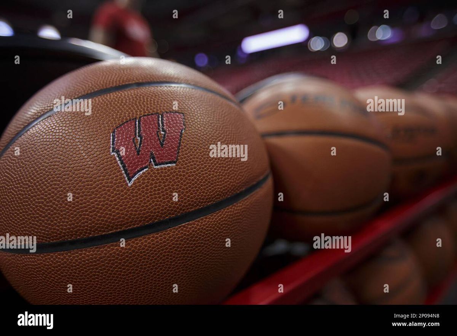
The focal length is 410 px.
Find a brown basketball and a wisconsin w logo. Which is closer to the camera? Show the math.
Brown basketball: at (314, 159), depth ~ 54.0 cm
Wisconsin w logo: at (147, 142), depth ~ 38.7 cm
Depths: 38.7 < 54.0
Answer: wisconsin w logo
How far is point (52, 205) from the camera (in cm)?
38.0
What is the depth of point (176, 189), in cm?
39.0
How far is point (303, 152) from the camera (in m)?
0.540
